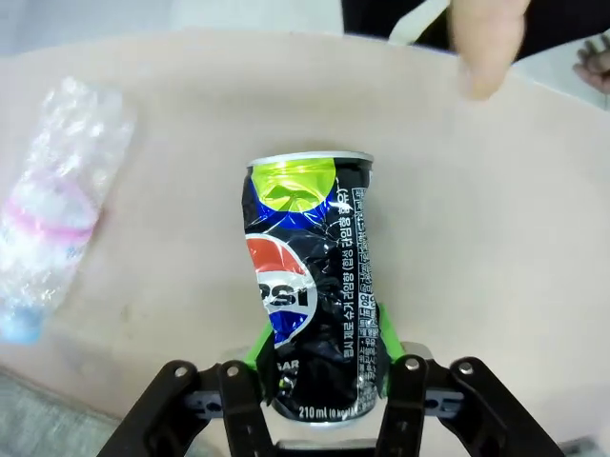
Does the gap between the lens and the point at (229,142) exceed 3 in?
(a) No
(b) Yes
Answer:
b
Distance of the point at (347,69) from the lens?
(a) 4.2 in
(b) 1.9 in
(c) 6.2 in
(d) 2.8 in
Answer:
c
What distance separates the point at (360,63) from the point at (229,142)?
(a) 5.3 in
(b) 3.0 in
(c) 9.2 in
Answer:
b
Say the depth of the point at (449,127).
(a) 24.2 in
(b) 6.4 in
(c) 12.4 in
(d) 47.0 in
Answer:
b
What's the camera's distance to the point at (360,63)?
(a) 17.9 in
(b) 6.2 in
(c) 10.5 in
Answer:
b
